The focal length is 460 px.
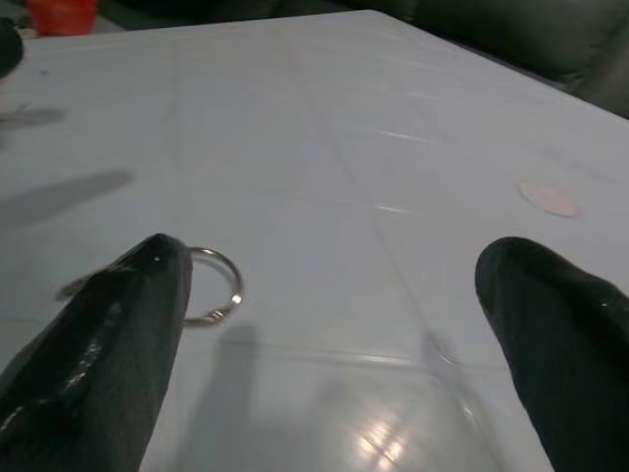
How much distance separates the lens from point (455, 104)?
493mm

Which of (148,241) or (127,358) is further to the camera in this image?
(148,241)

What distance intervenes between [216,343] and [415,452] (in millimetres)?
84

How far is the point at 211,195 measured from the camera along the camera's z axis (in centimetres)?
25.1

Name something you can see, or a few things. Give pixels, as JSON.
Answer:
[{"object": "key ring", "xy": [215, 286]}]

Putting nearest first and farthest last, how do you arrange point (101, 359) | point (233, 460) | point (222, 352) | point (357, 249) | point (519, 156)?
point (101, 359), point (233, 460), point (222, 352), point (357, 249), point (519, 156)

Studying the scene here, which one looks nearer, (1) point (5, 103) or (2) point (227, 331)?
(2) point (227, 331)

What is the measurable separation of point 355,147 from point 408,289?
0.146 metres

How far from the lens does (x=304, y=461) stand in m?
0.154

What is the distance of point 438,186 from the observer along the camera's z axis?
33.1 centimetres

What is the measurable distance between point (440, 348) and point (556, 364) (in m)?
0.136

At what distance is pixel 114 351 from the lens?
0.063m

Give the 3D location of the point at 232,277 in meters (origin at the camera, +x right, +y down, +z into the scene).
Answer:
(-0.038, 0.019, 0.208)

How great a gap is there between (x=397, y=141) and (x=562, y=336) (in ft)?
1.030

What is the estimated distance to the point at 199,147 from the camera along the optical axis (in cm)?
28.6

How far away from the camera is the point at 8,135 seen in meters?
0.245

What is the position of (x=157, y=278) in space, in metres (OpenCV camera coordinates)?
(-0.028, 0.008, 0.082)

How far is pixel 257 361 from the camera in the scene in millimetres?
178
